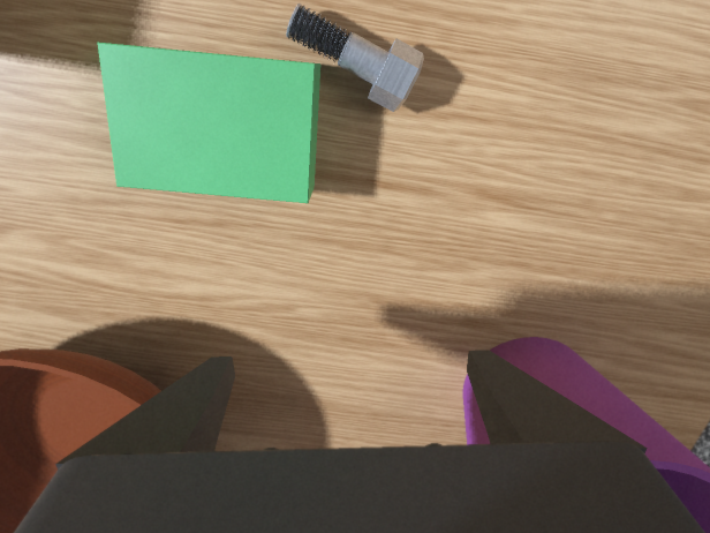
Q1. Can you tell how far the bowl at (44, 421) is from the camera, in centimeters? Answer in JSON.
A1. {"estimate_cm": 23.0}

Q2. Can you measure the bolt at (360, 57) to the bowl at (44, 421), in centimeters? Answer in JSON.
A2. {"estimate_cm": 23.8}

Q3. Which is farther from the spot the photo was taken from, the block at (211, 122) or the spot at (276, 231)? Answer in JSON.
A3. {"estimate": "spot at (276, 231)"}

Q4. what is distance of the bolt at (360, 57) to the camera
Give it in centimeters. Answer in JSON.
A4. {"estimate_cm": 14.7}

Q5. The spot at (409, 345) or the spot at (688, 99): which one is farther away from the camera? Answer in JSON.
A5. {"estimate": "spot at (409, 345)"}

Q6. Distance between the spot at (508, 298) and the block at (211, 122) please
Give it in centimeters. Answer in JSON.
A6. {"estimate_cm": 14.5}

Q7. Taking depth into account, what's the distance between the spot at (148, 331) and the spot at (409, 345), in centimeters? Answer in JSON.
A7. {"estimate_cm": 12.6}

